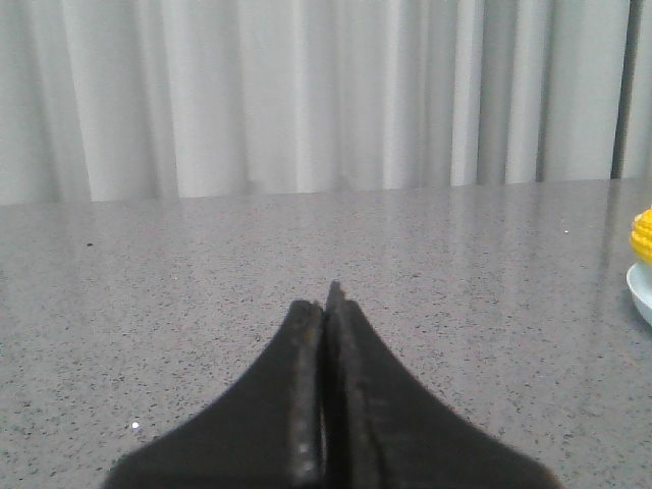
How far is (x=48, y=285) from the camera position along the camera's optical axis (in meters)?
0.451

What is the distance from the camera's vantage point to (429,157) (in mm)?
772

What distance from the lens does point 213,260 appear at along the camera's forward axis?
0.493 metres

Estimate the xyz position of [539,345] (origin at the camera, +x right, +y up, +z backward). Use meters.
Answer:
(0.135, -0.079, -0.319)

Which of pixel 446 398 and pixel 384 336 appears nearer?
pixel 446 398

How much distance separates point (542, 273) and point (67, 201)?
0.666 m

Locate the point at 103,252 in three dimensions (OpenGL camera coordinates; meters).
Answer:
(-0.236, -0.032, -0.532)

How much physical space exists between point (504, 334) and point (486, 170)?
0.495m

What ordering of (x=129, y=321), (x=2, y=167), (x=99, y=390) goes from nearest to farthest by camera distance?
(x=99, y=390)
(x=129, y=321)
(x=2, y=167)

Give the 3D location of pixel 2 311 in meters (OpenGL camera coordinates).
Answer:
(-0.260, -0.072, -0.404)

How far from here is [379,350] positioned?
9.5 centimetres

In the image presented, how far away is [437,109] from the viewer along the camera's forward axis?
29.57 inches

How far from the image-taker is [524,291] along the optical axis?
0.395 metres

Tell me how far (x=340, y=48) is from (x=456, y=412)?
1.881 ft

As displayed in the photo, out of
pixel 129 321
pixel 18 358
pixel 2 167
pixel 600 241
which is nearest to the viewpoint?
pixel 18 358

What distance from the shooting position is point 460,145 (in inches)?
29.82

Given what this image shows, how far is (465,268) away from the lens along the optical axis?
0.445m

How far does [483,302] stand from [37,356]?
0.315 m

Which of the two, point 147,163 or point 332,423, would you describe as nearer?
point 332,423

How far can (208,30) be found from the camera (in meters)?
0.693

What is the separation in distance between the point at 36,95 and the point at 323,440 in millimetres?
779

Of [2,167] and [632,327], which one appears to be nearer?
[632,327]

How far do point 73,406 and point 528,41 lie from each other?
2.346ft
